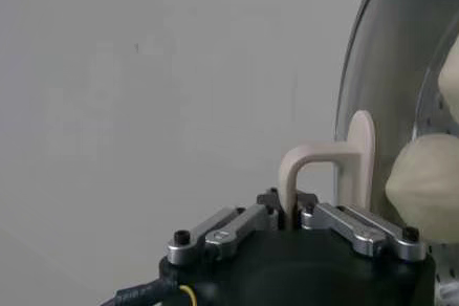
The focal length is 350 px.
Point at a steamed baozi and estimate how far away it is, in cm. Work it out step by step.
Location: (435, 187)
Edges: (435, 134), (435, 240)
Size in the image = 240 - 134 = 106 px
Physical size ≈ 7.1 cm
Distance = focal length × physical size / size in the image = 350 × 7.1 / 106 = 23.4 cm
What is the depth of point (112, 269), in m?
0.508
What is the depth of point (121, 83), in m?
0.473
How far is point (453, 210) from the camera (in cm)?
21.5
